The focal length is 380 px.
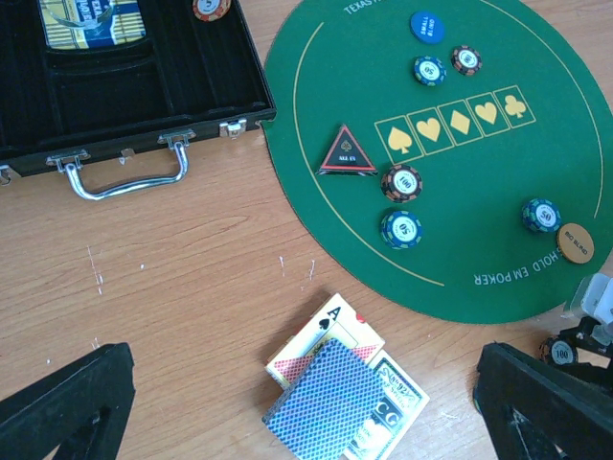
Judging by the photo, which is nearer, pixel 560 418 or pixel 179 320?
pixel 560 418

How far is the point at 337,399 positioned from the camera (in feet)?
1.018

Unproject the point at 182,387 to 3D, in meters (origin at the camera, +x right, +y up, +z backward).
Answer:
(-0.104, -0.135, -0.322)

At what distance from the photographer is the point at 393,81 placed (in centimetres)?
45.4

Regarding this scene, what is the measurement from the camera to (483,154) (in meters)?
0.454

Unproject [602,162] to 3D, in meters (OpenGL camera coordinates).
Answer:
(0.398, 0.092, -0.492)

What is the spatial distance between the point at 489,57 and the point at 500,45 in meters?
0.032

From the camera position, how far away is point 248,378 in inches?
13.19

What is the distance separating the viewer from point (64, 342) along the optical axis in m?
0.312

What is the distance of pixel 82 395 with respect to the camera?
0.075m

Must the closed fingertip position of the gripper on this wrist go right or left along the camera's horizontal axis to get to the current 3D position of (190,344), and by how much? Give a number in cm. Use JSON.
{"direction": "left", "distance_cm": 10.1}

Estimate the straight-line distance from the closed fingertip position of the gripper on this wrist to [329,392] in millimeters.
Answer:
238

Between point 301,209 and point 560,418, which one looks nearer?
point 560,418

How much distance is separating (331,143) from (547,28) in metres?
0.398

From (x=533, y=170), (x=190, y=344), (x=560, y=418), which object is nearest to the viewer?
(x=560, y=418)

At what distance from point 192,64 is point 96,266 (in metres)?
0.221

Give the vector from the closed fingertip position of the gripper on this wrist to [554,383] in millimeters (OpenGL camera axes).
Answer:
(45, 7, 27)

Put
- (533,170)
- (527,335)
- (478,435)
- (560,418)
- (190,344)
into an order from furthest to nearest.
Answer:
(533,170) > (527,335) > (478,435) > (190,344) > (560,418)

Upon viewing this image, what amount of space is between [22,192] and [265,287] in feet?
0.779

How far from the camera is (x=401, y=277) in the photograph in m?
0.390

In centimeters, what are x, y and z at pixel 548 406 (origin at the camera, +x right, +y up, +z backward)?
(4.5, -3.2, -6.8)

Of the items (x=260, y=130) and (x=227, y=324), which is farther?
(x=260, y=130)

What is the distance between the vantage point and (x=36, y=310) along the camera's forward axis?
0.314 metres

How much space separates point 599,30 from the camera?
1.844 feet

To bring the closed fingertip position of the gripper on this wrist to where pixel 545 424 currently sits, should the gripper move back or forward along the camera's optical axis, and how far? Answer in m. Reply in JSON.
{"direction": "back", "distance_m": 0.025}

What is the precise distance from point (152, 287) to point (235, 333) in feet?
0.280

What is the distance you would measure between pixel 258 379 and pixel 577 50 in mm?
627
